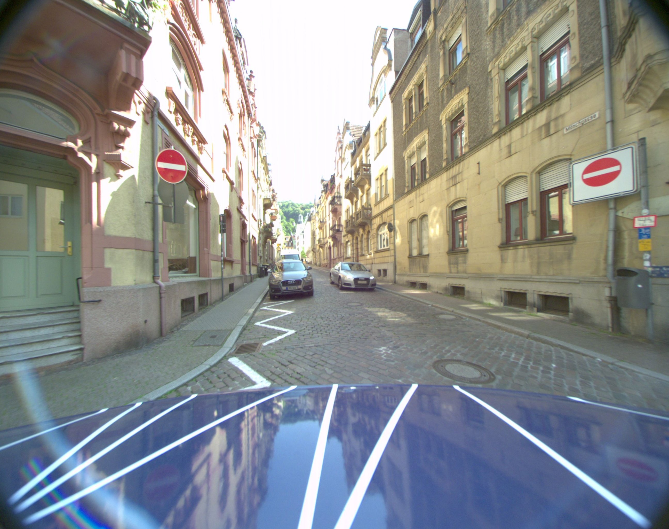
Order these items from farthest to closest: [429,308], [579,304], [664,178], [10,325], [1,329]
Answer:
[429,308] > [579,304] > [664,178] > [10,325] > [1,329]

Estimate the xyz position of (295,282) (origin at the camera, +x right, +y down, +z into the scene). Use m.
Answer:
(-1.54, 0.61, 9.08)

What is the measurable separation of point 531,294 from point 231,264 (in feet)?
36.8

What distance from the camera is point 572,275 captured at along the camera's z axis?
526 cm

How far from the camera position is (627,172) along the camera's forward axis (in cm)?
425

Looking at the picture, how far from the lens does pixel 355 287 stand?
1140 centimetres

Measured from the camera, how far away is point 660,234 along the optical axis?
4012 millimetres

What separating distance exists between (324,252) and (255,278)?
1054 inches

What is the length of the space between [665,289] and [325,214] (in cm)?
3924

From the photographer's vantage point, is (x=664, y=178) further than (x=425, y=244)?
No

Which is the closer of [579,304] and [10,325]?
[10,325]

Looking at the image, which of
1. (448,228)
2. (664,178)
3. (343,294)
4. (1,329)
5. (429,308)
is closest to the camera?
(1,329)

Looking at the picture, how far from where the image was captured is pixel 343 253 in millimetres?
27934

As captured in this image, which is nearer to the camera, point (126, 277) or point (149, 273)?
point (126, 277)

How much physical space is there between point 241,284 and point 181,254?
4.37 metres

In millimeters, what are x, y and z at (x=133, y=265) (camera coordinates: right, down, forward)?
(-3606, -31, 4183)

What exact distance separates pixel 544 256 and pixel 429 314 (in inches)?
125

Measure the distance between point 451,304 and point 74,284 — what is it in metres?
9.61

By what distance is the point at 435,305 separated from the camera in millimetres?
8095

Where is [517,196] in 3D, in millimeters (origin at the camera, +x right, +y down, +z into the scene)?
(5225, -2015, 6749)

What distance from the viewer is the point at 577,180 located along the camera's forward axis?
4.84 m

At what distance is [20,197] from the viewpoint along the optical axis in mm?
3785

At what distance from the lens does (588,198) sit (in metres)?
4.70
